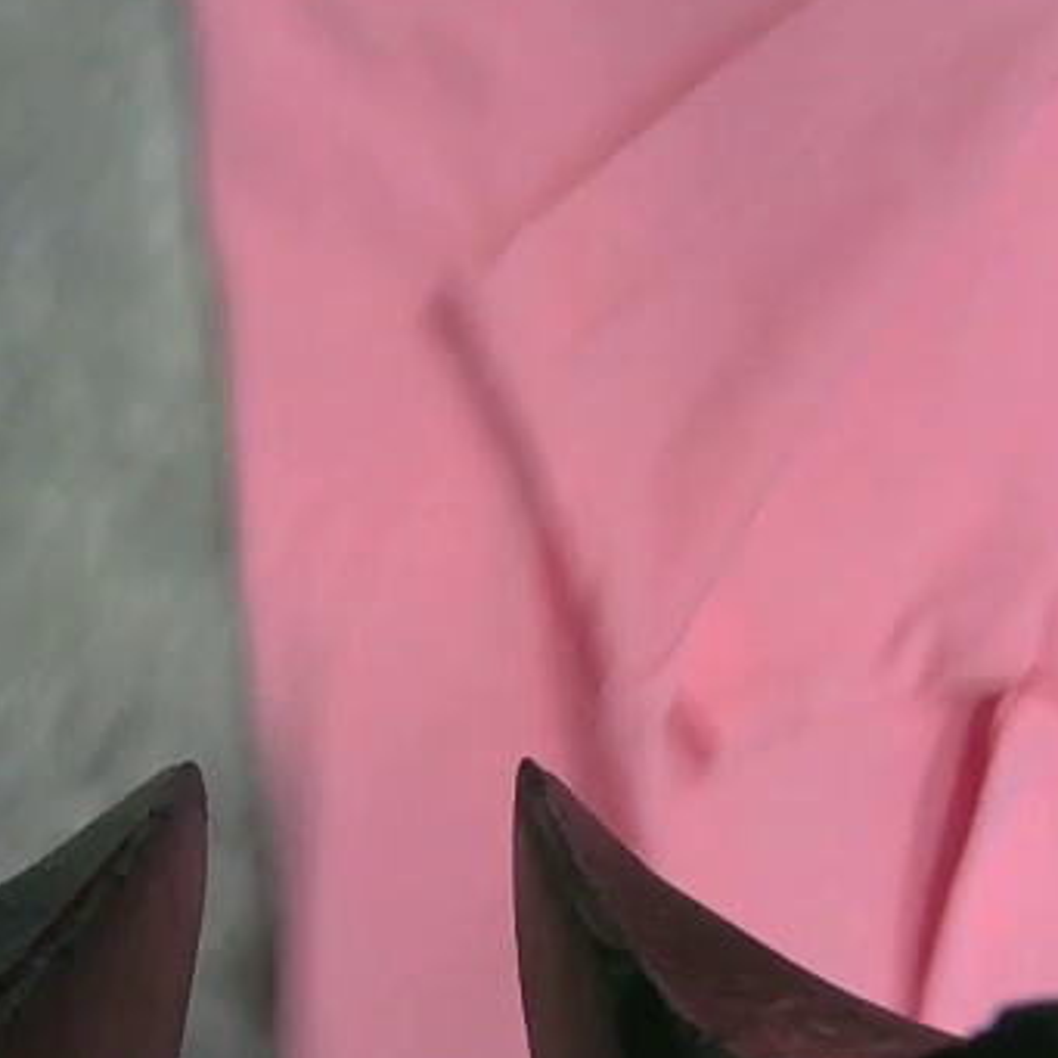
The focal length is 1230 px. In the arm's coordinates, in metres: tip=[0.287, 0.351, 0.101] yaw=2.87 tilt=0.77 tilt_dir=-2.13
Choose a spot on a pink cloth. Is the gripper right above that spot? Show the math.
Pink cloth: at (749, 302)
Going straight down, the gripper lands at: (251, 676)
Error right in the picture: about 0.100 m
Error up in the picture: about 0.072 m
Picture right, in the arm's axes = (cos(yaw), sin(yaw)) = (cos(2.87), sin(2.87)) = (-0.963, 0.268)
Picture up, in the arm's axes = (-sin(yaw), cos(yaw)) = (-0.268, -0.963)
Move = error right * picture right + error up * picture up = 0.100 * (-0.963, 0.268) + 0.072 * (-0.268, -0.963) = (-0.116, -0.043) m
New position = tip + move = (0.287, 0.351) + (-0.116, -0.043) = (0.171, 0.308) m
Length of the move = sqrt((-0.116)^2 + (-0.043)^2) = 0.124 m
Lined up (within 0.02 m)? 0.124 >= 0.02, so no
